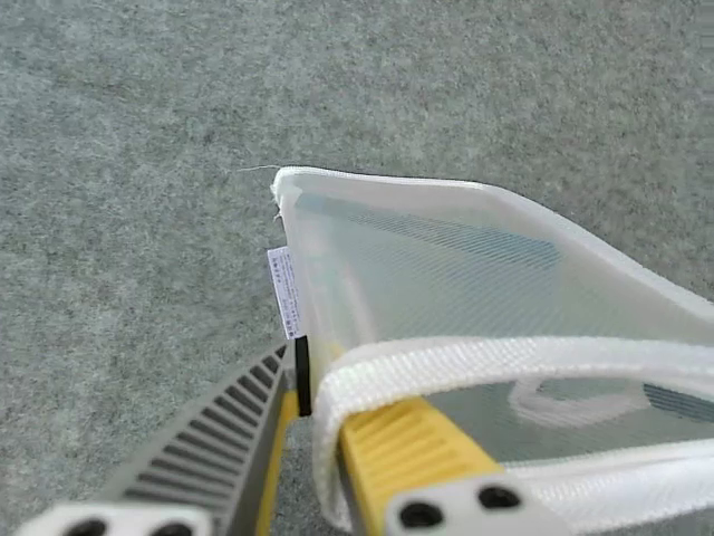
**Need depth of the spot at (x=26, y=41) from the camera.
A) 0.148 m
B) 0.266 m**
B)

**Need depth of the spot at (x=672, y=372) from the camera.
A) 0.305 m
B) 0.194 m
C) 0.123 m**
C)

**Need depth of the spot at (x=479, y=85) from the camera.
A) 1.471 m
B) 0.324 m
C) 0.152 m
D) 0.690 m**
B)

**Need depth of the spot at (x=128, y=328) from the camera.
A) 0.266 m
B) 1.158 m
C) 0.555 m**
A)

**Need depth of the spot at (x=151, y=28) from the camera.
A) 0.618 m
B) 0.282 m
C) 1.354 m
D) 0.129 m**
B)

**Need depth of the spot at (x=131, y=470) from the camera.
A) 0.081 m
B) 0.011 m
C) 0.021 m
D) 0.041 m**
A)

